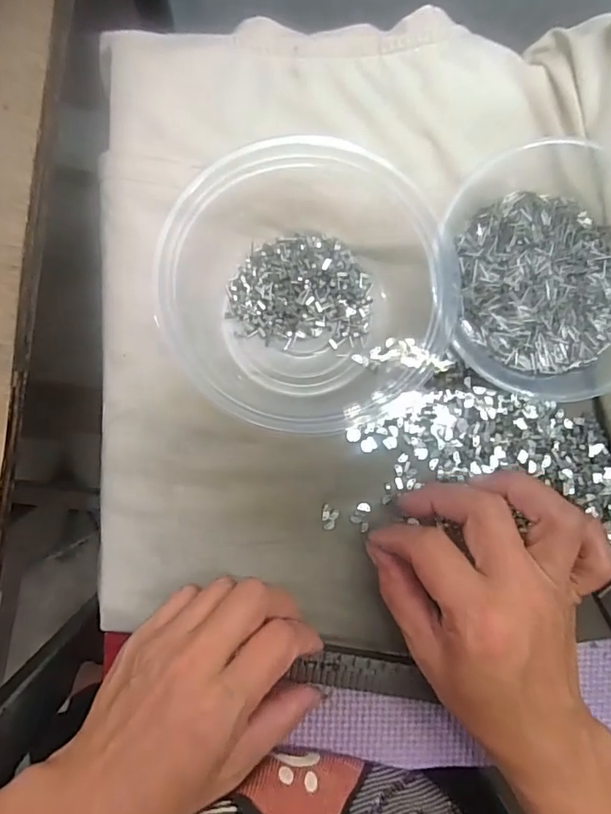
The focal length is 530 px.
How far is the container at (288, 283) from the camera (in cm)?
26.9
